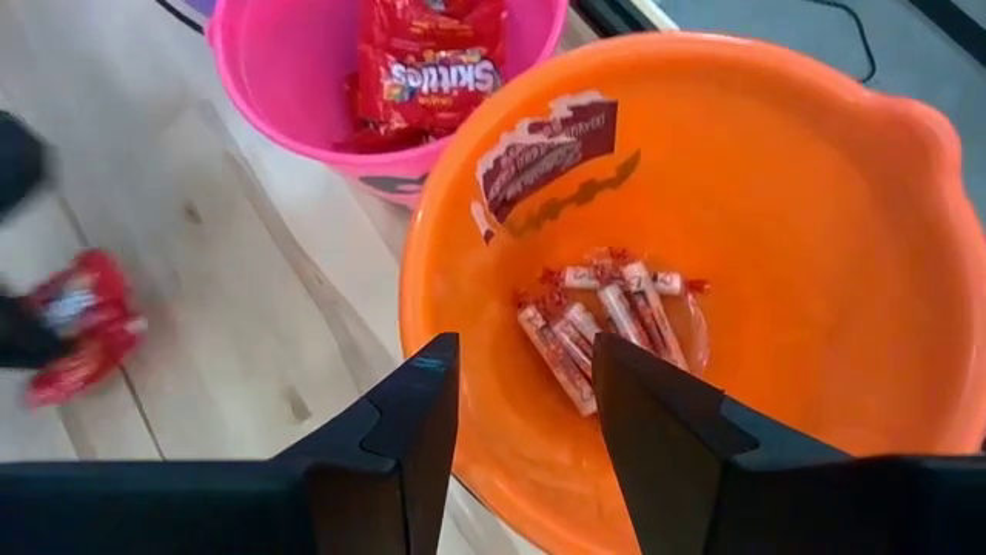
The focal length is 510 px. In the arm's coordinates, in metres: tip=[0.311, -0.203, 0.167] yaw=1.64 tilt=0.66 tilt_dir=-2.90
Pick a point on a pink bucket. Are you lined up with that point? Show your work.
Pink bucket: at (282, 40)
Spot straight below the gripper: (552, 397)
Gap right in the picture ~ -0.121 m
Gap up in the picture ~ 0.164 m
Picture right, in the arm's axes = (cos(yaw), sin(yaw)) = (cos(1.64), sin(1.64)) = (-0.069, 0.998)
Picture up, in the arm's axes = (-sin(yaw), cos(yaw)) = (-0.998, -0.069)
Move = gap right * picture right + gap up * picture up = -0.121 * (-0.069, 0.998) + 0.164 * (-0.998, -0.069) = (-0.155, -0.132) m
Goal = tip + move = (0.311, -0.203) + (-0.155, -0.132) = (0.156, -0.335) m
Length of the move = sqrt((-0.155)**2 + (-0.132)**2) = 0.204 m
Lined up (within 0.02 m)? 0.204 >= 0.02, so no
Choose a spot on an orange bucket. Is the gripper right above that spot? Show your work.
Orange bucket: at (686, 147)
Spot straight below the gripper: (552, 397)
Gap right in the picture ~ 0.059 m
Gap up in the picture ~ 0.092 m
Picture right, in the arm's axes = (cos(yaw), sin(yaw)) = (cos(1.64), sin(1.64)) = (-0.069, 0.998)
Picture up, in the arm's axes = (-sin(yaw), cos(yaw)) = (-0.998, -0.069)
Move = gap right * picture right + gap up * picture up = 0.059 * (-0.069, 0.998) + 0.092 * (-0.998, -0.069) = (-0.096, 0.053) m
Goal = tip + move = (0.311, -0.203) + (-0.096, 0.053) = (0.215, -0.150) m
Length of the move = sqrt((-0.096)**2 + 0.053**2) = 0.110 m
Lined up (within 0.02 m)? 0.110 >= 0.02, so no
